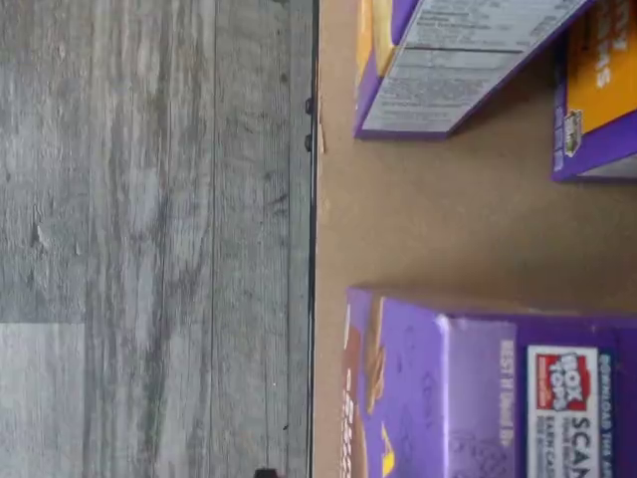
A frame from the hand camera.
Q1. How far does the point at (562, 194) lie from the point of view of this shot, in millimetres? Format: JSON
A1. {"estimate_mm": 313}

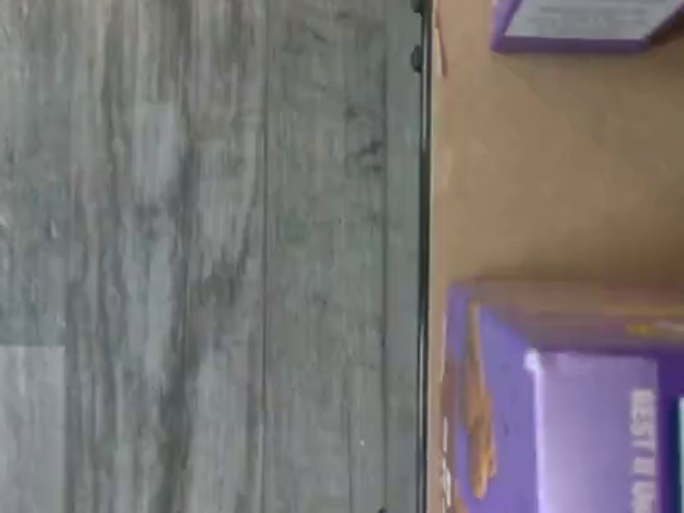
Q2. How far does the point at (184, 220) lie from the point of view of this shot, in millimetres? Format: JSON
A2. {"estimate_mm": 373}

